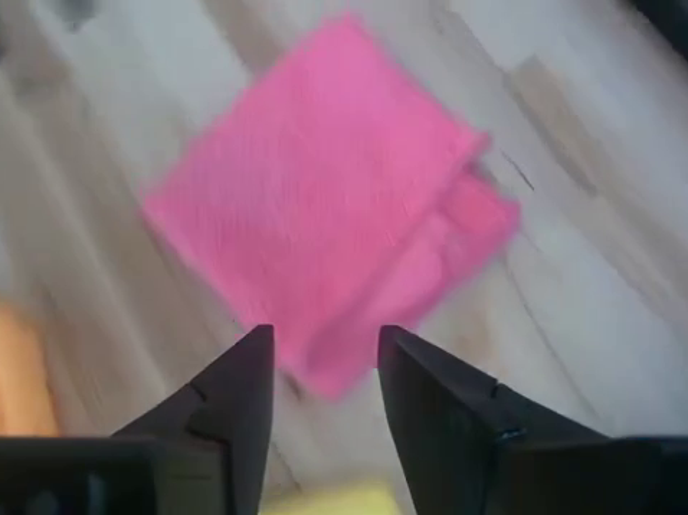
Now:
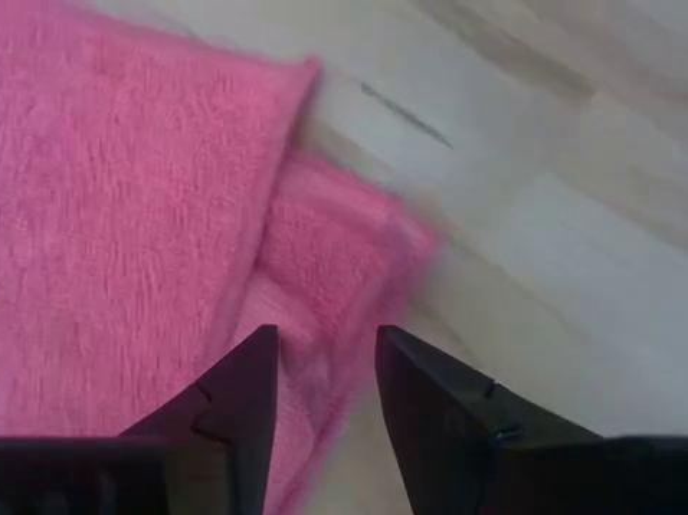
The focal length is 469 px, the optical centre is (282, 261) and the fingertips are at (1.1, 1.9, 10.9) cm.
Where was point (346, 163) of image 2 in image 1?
[489, 184]
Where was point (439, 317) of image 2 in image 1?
[511, 270]
